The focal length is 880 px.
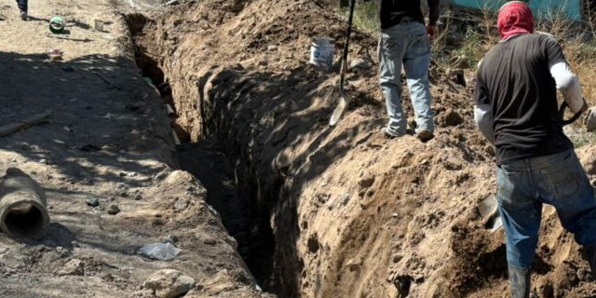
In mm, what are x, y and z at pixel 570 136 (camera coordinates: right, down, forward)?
(2680, -126, 8421)

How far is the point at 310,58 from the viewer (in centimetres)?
1060

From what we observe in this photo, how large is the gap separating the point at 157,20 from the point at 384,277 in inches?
485

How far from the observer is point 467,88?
10.1 metres

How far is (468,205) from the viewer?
5585mm

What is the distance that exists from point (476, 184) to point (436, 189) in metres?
0.40

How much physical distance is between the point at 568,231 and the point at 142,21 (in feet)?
46.0

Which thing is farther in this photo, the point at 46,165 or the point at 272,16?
the point at 272,16

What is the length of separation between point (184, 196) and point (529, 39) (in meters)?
3.47

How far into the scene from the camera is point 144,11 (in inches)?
762

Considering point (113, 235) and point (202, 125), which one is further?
point (202, 125)

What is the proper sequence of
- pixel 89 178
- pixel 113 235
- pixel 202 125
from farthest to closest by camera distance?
1. pixel 202 125
2. pixel 89 178
3. pixel 113 235

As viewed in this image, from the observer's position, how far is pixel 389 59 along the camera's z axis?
275 inches

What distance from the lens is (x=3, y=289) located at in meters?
5.01

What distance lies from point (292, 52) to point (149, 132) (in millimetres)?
2962

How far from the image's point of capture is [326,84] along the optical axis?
9273 mm

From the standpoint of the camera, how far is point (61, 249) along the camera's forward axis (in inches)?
222

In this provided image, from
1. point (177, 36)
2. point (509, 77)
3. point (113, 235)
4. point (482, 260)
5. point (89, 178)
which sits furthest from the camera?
point (177, 36)

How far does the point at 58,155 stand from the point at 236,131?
8.29ft

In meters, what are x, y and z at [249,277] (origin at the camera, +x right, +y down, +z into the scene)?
(-0.32, 0.85, 5.81)

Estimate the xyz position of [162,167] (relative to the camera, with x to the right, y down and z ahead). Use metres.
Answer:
(-1.16, 0.16, 7.76)

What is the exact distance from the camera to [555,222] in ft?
16.2

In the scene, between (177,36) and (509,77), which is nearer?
(509,77)
